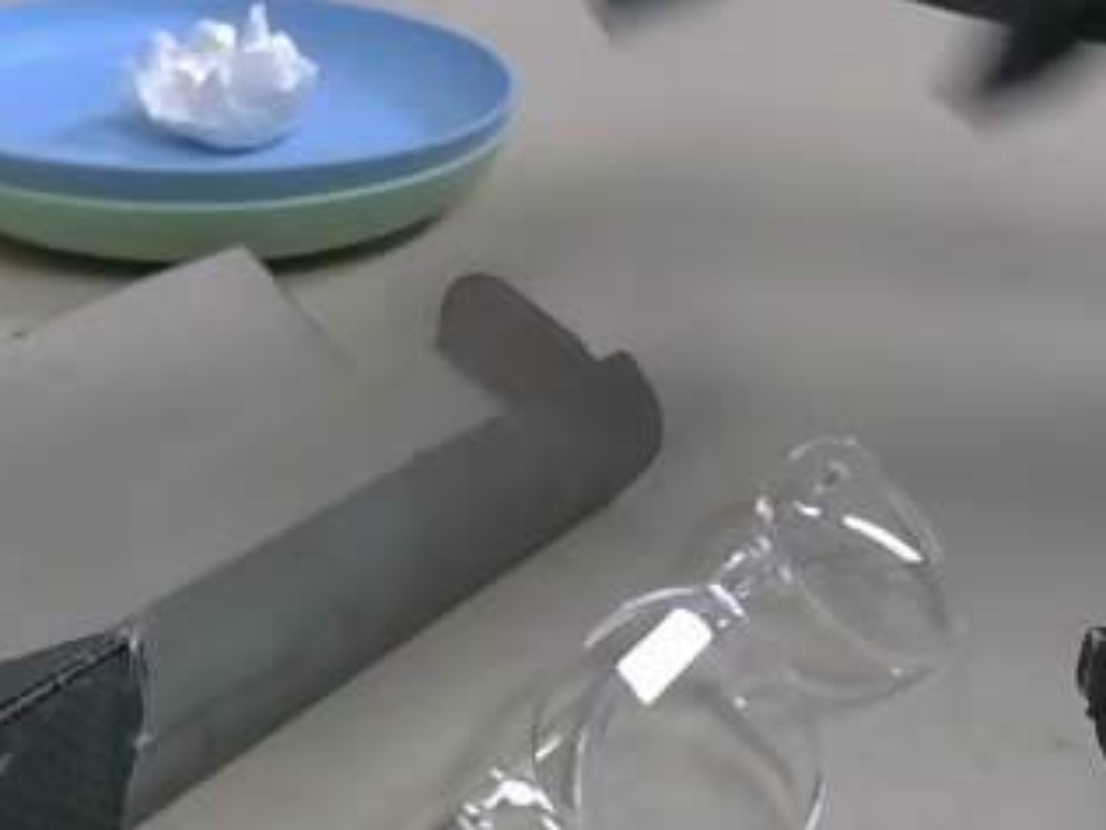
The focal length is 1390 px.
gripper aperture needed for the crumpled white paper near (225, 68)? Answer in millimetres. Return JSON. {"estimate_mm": 46}
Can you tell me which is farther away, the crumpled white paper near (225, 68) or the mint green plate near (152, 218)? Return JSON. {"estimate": "crumpled white paper"}
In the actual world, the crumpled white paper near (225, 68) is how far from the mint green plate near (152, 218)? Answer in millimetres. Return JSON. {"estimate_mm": 90}
